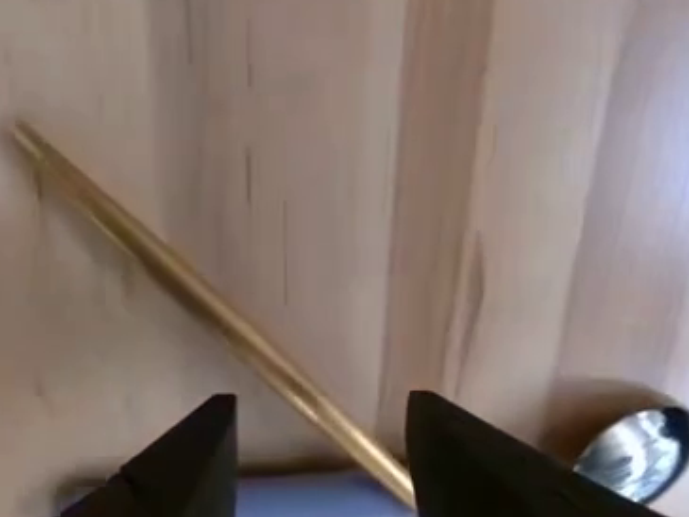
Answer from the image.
Fingertips: closer than 3 cm to the purple-blue handle at pixel (295, 508)? (Y/N)

N

Fingertips: closer than 20 cm to the shiny bowl at pixel (638, 451)? (Y/N)

Y

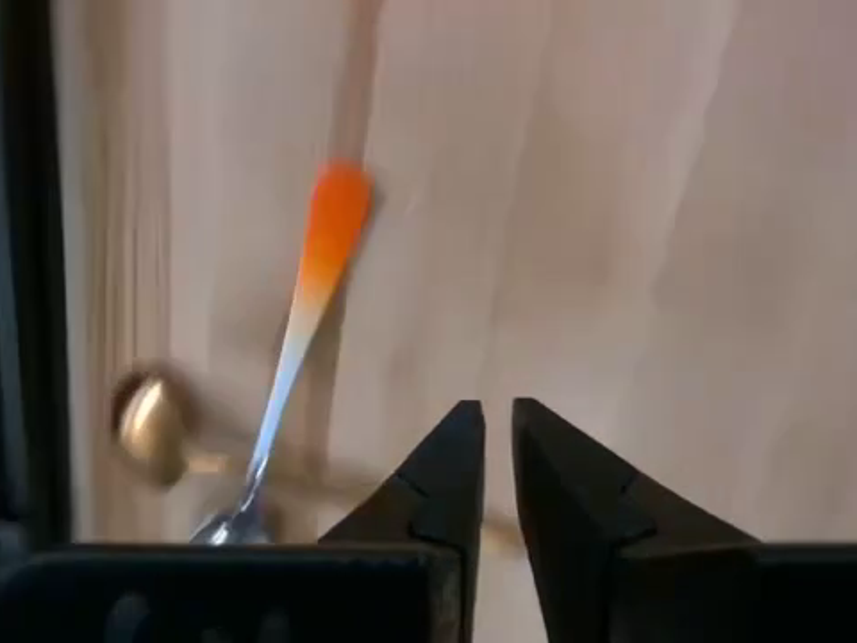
Fingertips: closer than 4 cm to the orange-handled spoon at pixel (313, 268)? (Y/N)

N

Fingertips: closer than 30 cm to the gold spoon at pixel (152, 427)? (Y/N)

Y

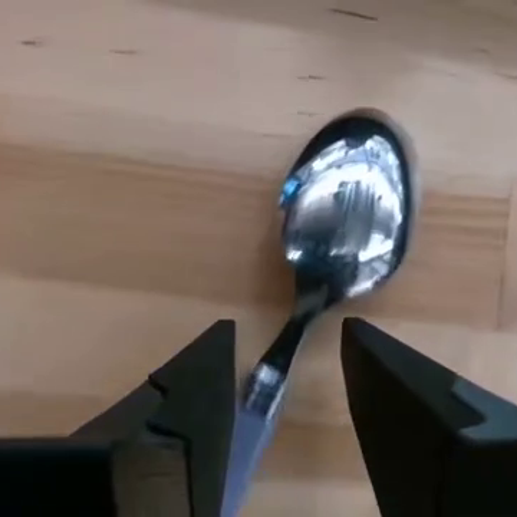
Fingertips: closer than 1 cm to the purple-handled spoon at pixel (345, 216)? (Y/N)

N

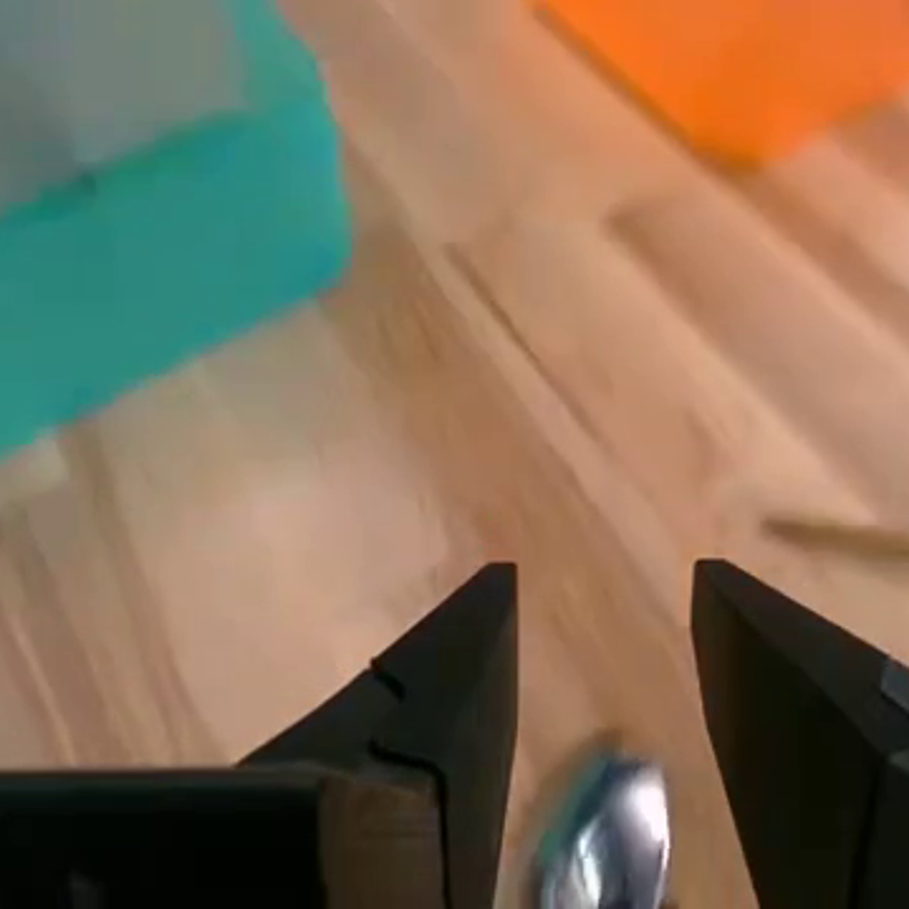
Fingertips: closer than 4.9 cm to the spoon? (Y/N)

N

